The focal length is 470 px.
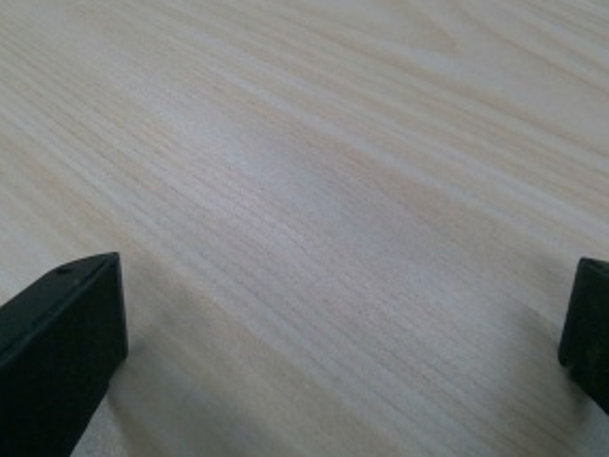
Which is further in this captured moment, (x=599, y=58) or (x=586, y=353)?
(x=599, y=58)

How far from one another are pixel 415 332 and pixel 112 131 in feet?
0.31

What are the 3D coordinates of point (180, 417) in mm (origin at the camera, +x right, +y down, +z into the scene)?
(-25, 38, 91)

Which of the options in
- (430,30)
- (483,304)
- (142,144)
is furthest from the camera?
(430,30)

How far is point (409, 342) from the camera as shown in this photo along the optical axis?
99 millimetres

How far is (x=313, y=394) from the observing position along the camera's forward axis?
0.09 metres

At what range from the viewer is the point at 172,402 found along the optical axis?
0.09 m

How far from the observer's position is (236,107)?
0.13m

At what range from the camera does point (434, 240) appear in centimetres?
11.0

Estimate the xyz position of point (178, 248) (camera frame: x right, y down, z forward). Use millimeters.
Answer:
(-30, 5, 109)

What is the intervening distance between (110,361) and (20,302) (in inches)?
0.91

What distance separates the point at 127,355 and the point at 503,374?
0.258ft

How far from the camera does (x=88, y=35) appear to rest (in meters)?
0.14

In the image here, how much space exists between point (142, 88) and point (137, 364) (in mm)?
78

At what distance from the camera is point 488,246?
0.11m

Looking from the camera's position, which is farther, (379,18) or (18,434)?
(379,18)

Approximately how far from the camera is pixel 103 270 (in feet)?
0.24

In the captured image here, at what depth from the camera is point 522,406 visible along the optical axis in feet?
0.30

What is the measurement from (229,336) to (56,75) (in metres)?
0.10

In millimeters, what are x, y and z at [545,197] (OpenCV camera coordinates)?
(60, -8, 117)

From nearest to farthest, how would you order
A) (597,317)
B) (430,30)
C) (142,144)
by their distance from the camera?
1. (597,317)
2. (142,144)
3. (430,30)

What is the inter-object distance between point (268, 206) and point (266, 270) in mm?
17
